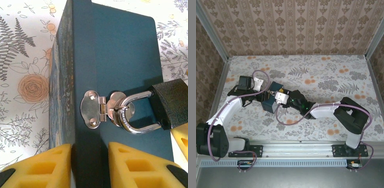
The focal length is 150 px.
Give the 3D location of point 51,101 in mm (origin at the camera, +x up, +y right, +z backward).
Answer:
(-9, -50, -177)

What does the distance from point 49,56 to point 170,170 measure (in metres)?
0.204

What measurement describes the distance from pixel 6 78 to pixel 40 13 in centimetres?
11.3

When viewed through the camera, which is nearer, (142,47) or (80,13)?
(80,13)

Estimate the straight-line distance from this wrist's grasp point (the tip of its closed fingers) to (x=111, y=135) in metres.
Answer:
0.016

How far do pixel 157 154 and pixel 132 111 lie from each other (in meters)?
0.036

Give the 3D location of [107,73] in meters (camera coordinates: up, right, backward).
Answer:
(0.014, 0.009, -0.104)

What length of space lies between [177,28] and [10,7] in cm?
32.2

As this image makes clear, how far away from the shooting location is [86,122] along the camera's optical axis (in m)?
0.086

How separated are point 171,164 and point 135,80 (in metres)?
0.060

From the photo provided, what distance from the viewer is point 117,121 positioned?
98mm

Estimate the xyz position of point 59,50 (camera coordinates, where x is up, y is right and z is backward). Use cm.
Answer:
(3.7, -3.0, -13.1)

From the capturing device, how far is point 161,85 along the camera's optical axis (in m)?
0.105

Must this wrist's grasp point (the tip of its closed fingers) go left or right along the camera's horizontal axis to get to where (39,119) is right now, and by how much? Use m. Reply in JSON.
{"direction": "left", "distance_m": 0.071}

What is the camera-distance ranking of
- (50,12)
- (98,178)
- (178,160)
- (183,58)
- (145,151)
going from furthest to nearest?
1. (183,58)
2. (178,160)
3. (50,12)
4. (145,151)
5. (98,178)

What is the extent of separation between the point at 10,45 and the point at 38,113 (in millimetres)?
103

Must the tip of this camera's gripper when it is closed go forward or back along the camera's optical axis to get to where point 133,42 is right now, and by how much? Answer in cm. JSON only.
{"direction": "forward", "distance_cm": 2.3}

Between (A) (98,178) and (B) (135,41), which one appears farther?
(B) (135,41)

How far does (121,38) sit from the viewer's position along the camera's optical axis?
0.371ft

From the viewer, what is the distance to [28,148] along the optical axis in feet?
0.621

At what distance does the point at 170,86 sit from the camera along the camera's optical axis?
106 millimetres

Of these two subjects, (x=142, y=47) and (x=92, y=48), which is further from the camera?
(x=142, y=47)

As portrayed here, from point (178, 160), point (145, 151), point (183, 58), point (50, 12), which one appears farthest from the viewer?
point (183, 58)

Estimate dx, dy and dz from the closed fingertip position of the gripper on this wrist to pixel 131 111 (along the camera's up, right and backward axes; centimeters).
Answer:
(2.3, 2.7, -0.8)

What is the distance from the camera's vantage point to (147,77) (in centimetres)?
11.5

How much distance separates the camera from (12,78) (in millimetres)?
198

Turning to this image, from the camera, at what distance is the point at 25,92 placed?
7.90 inches
